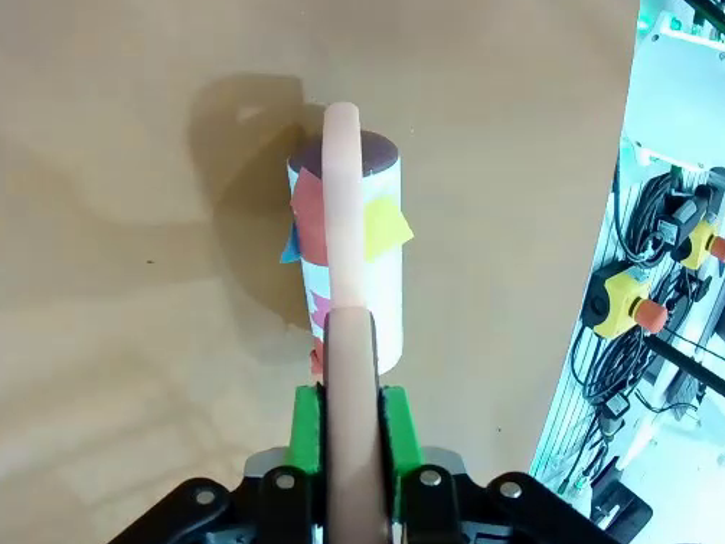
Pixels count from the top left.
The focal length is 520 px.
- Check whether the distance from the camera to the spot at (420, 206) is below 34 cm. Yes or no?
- Yes
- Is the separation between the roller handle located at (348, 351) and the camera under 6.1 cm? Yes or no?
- No
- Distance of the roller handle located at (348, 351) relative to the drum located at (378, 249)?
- roughly 4.7 cm
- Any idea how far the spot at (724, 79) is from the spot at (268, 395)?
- Just about 50.6 cm.
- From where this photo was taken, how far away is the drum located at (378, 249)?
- It's 17.9 cm away.
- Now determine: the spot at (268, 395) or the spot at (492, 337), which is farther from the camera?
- I think the spot at (492, 337).
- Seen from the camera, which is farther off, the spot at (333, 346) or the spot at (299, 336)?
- Looks like the spot at (299, 336).
